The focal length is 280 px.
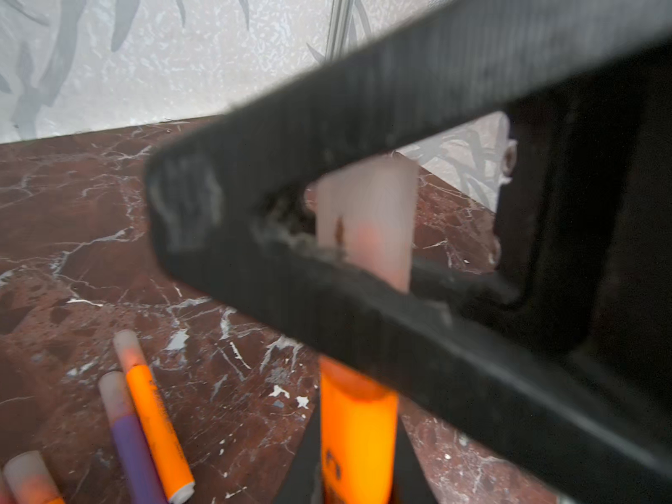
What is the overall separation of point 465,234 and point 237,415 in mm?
425

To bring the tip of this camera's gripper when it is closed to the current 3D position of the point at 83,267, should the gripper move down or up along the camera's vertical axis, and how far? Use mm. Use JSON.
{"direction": "up", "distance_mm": 36}

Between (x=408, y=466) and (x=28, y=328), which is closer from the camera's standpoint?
(x=408, y=466)

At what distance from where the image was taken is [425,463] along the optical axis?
0.778 ft

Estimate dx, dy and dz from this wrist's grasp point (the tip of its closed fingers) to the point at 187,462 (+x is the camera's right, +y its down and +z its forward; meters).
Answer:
(-0.113, 0.091, 0.119)

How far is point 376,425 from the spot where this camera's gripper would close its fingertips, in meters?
0.041

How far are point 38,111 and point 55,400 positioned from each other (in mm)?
413

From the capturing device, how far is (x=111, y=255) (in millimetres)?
315

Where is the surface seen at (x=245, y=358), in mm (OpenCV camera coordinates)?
(-83, 92, 270)

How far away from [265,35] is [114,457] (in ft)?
2.233

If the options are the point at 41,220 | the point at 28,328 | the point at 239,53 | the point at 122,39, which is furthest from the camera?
the point at 239,53

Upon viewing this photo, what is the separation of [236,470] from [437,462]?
0.538 ft

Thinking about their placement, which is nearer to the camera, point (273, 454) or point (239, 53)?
point (273, 454)

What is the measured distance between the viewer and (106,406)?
22.0 centimetres

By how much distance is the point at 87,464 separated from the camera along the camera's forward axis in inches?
8.03

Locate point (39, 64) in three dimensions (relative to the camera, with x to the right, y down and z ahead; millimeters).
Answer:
(-394, -235, 408)

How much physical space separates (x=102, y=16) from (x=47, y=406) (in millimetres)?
478

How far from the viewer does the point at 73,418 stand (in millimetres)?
219

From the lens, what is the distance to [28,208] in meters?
0.335

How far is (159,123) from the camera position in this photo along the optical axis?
50.7 centimetres

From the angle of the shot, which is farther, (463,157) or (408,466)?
(463,157)

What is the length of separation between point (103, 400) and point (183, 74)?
0.520 meters

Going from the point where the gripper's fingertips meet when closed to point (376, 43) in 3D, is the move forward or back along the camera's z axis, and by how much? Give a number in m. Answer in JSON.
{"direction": "back", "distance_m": 0.064}

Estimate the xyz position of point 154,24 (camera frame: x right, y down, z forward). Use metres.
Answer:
(-0.284, -0.336, 0.467)

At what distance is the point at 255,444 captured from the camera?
0.745ft

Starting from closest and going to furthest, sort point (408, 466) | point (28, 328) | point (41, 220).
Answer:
point (408, 466)
point (28, 328)
point (41, 220)

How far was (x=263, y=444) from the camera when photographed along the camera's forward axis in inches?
8.97
